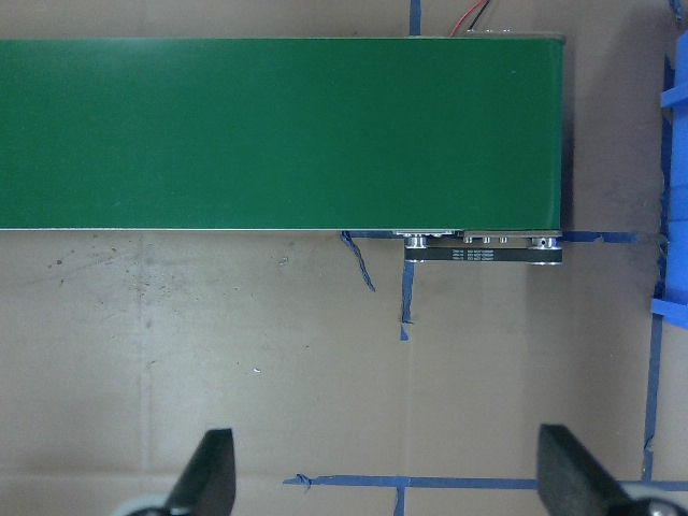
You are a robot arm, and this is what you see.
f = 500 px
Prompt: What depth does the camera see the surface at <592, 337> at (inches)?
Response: roughly 18.7 in

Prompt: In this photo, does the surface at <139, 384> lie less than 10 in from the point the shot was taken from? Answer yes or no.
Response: no

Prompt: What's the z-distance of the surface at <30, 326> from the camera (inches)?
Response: roughly 18.8 in

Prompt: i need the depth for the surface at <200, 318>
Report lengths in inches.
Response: roughly 18.7 in

